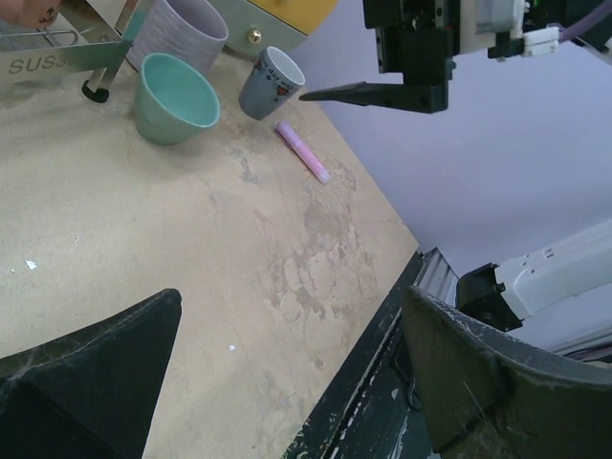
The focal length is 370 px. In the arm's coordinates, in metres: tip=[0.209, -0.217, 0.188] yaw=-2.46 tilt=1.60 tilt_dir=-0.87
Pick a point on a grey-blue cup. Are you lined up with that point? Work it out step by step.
Grey-blue cup: at (271, 81)
Spot straight below the gripper: (117, 413)
Gap right in the image ~ 0.030 m
Gap up in the image ~ 0.413 m
Image right, in the arm's axes = (cos(yaw), sin(yaw)) = (cos(-2.46), sin(-2.46)) = (-0.777, -0.630)
Image up, in the arm's axes = (-sin(yaw), cos(yaw)) = (0.630, -0.777)
Move = gap right * image right + gap up * image up = 0.030 * (-0.777, -0.630) + 0.413 * (0.630, -0.777) = (0.237, -0.340) m
Target = tip + move = (0.209, -0.217) + (0.237, -0.340) = (0.446, -0.557) m
Length of the move = sqrt(0.237**2 + (-0.340)**2) = 0.414 m
Lined up (within 0.02 m)? 0.414 >= 0.02, so no
